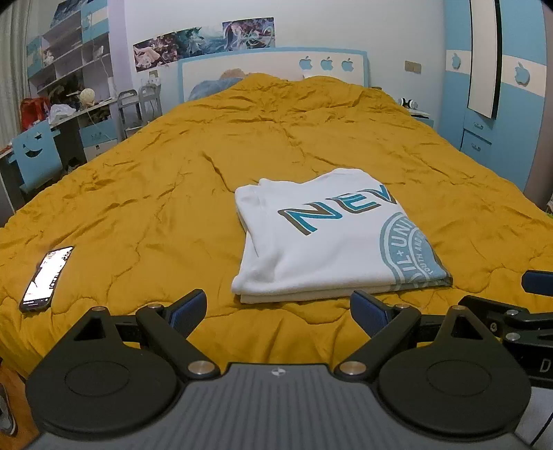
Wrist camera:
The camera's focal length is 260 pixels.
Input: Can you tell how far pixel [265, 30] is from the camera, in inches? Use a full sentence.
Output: Pixel [265, 30] sits 63.4 inches from the camera.
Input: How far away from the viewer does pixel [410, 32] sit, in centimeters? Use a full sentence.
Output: The estimated depth of pixel [410, 32] from the camera is 145.3 centimeters.
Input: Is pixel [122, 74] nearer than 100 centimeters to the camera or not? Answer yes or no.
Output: No.
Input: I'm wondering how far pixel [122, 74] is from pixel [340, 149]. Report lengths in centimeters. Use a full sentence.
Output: In the real scene, pixel [340, 149] and pixel [122, 74] are separated by 217.4 centimeters, point to point.
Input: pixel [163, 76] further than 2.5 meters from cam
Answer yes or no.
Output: No.
